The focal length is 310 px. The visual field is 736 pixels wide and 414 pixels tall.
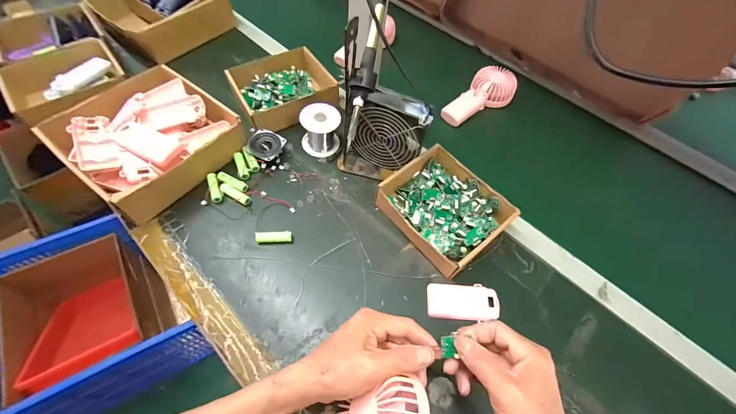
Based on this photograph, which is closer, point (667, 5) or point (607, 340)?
point (607, 340)

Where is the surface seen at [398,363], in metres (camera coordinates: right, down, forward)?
(0.027, 0.140, 0.281)

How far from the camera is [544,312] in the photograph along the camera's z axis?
43.2 centimetres

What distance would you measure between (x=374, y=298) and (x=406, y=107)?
0.888 feet

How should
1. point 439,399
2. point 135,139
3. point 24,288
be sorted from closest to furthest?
1. point 439,399
2. point 135,139
3. point 24,288

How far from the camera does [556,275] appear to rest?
44.9cm

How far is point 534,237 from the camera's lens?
0.484 metres

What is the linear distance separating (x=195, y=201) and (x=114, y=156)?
0.127m

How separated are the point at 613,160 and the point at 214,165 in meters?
0.793

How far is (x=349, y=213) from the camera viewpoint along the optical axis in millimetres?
484

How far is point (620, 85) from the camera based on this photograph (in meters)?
0.607

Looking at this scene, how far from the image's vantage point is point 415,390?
0.932 feet

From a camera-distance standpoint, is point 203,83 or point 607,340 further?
point 203,83

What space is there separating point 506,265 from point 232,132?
461 mm

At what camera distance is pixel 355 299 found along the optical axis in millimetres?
418

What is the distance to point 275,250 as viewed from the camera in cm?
45.0

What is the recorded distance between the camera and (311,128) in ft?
1.645

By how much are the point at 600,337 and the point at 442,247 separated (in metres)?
0.234

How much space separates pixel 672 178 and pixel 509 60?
1.333 feet

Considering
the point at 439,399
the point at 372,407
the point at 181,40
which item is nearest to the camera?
the point at 372,407

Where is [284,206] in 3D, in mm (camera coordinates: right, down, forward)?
(-130, -1, 484)

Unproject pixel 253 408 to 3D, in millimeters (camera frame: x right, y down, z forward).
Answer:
(-98, 173, 269)

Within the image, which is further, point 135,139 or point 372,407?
point 135,139
